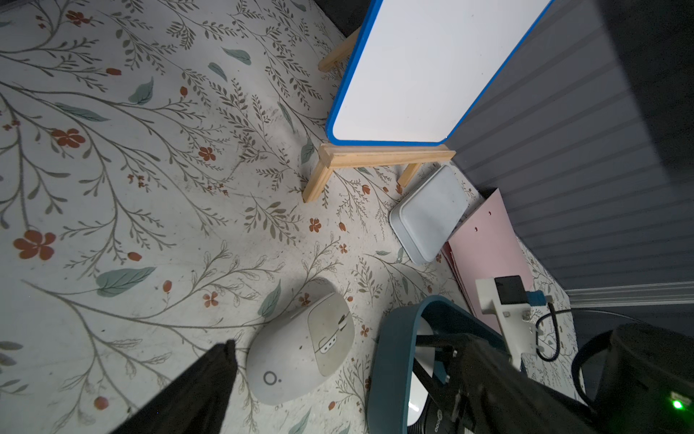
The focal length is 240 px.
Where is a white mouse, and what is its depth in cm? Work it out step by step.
Pixel: (300, 348)
Opposite edges: (246, 374), (354, 328)
Apparent size = √((354 − 246)² + (374 − 328)²) = 117 px
True size ≈ 10.3 cm
Depth = focal length × true size / apparent size = 240 × 10.3 / 117 = 21.1 cm
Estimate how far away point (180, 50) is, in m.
0.25
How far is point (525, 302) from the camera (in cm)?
24.2
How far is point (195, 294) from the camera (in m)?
0.20
